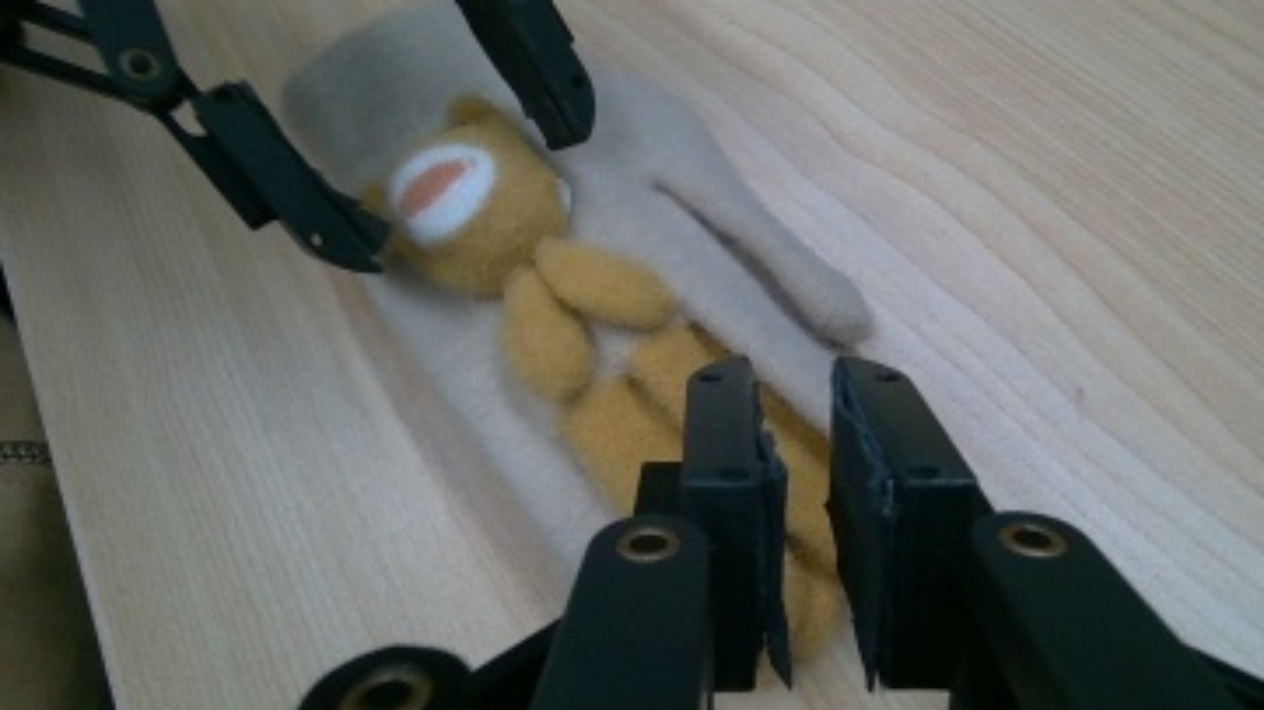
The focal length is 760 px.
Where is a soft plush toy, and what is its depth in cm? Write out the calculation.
Pixel: (610, 260)
Opposite edges: (478, 437), (743, 188)
Apparent span = sqrt((743 - 478)^2 + (437 - 188)^2) = 364 px
Real span ≈ 8.4 cm
Distance from the camera = focal length * real span / apparent span = 760 * 8.4 / 364 = 17.5 cm
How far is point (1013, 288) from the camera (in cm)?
19.7
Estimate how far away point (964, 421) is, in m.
0.181
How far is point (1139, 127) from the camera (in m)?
0.218
